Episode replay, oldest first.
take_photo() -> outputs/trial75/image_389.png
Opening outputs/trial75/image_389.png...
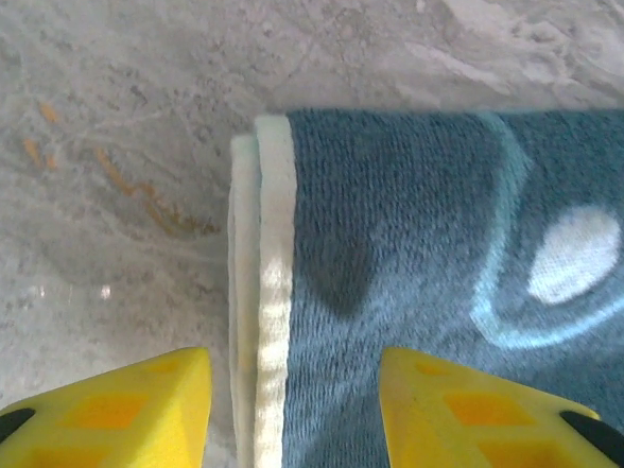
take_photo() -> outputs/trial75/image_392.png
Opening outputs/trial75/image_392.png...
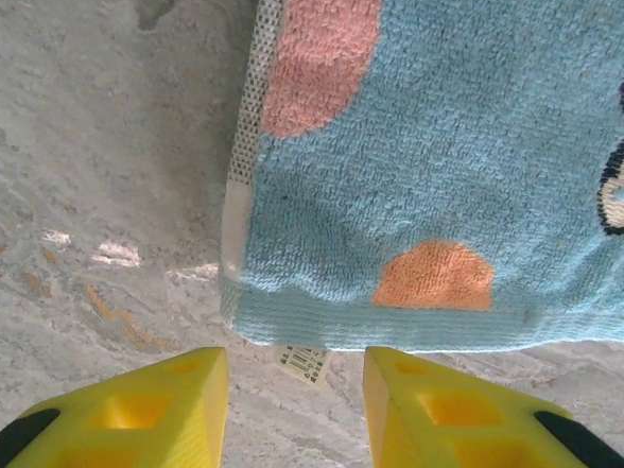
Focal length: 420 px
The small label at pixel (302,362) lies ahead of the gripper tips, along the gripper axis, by 3 centimetres.
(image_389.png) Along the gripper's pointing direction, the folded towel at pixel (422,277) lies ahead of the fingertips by 1 centimetre.
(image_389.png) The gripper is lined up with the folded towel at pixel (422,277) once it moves 3 centimetres to the right and 2 centimetres up.
